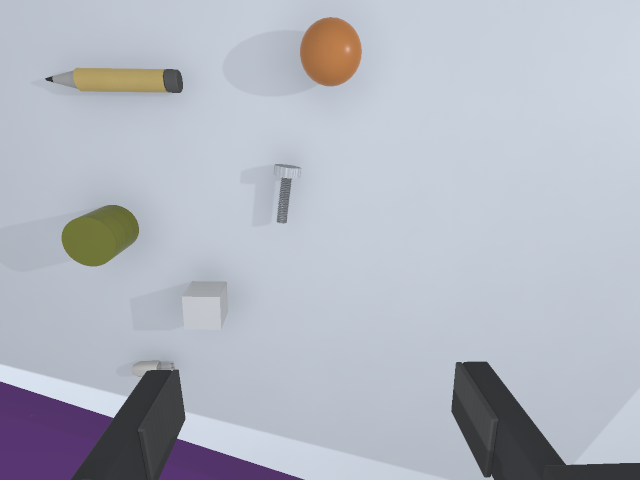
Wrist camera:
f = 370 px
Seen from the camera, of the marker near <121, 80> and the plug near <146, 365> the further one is the plug.
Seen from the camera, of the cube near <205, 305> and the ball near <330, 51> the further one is the cube.
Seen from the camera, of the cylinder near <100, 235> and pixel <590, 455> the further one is pixel <590, 455>.
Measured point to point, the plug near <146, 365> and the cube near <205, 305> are 11.0 centimetres apart.
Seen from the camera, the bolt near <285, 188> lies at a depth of 33.0 centimetres.
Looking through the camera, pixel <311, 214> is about 35.5 centimetres away.
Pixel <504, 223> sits 36.7 centimetres from the camera.
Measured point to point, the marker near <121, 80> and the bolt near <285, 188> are 15.5 centimetres apart.
